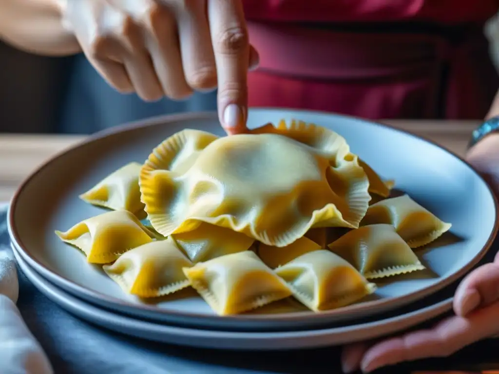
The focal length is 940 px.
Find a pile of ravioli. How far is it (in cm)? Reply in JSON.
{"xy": [253, 222], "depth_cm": 47.9}
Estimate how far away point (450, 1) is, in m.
0.704
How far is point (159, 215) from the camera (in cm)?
51.1
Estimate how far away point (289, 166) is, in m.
0.502
